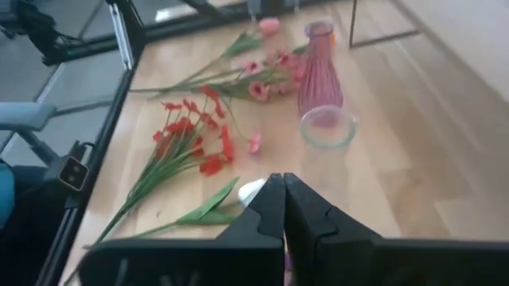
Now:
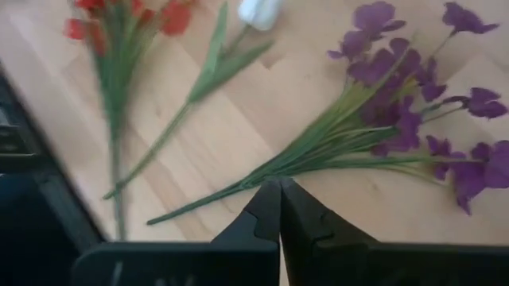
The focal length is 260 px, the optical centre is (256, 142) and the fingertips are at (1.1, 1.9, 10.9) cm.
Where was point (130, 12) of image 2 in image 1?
[190, 145]
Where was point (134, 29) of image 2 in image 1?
[186, 155]
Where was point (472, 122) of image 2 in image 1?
out of view
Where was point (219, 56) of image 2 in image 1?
[211, 208]
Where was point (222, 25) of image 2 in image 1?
[226, 190]
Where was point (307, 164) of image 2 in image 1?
out of view
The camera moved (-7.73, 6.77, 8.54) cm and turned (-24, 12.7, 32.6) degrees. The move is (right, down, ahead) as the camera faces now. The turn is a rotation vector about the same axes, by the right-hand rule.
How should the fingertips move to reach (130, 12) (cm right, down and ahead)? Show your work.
Match in image 1: (190, 145)
Lens distortion: small
Corrected for the turn = (190, 145) rotated by (24, -12.7, -32.6) degrees = (102, 92)
Parallax in y = 92 − 12 = 80 px
Pixels from centre = 92 − 142 = -50 px
Depth = (focal length × move down − pixels from centre × move ahead) ÷ parallax = (260 × 6.77 − (-50) × 8.54) ÷ 80 = (1760.2 − (-427)) ÷ 80 = 2187.2 ÷ 80 = 27.3 cm
Right of the camera ≈ -13.5 cm
Down from the camera ≈ -13.8 cm
Offset = (right, down, depth) − fingertips = (-13.5, -13.8, 27.3) − (1.1, 1.9, 10.9) = (-14.6, -15.7, 16.4) cm
If I closed now, would that point be between the fingertips? no
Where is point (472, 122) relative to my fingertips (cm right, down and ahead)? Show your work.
Match in image 1: out of view, so can't triangulate
Depth by eye ≈ 20.9 cm
Right of the camera ≈ 17.6 cm
Down from the camera ≈ -1.6 cm
Offset = (right, down, depth) − fingertips = (17.6, -1.6, 20.9) − (1.1, 1.9, 10.9) = (16.5, -3.5, 10.0) cm
If I closed now, would that point be between the fingertips? no
